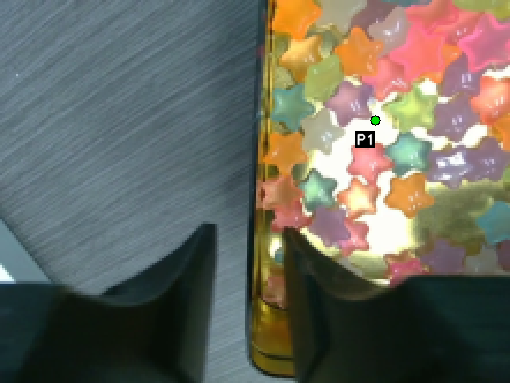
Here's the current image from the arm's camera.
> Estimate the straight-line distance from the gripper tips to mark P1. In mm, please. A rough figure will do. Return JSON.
{"result_mm": 78}
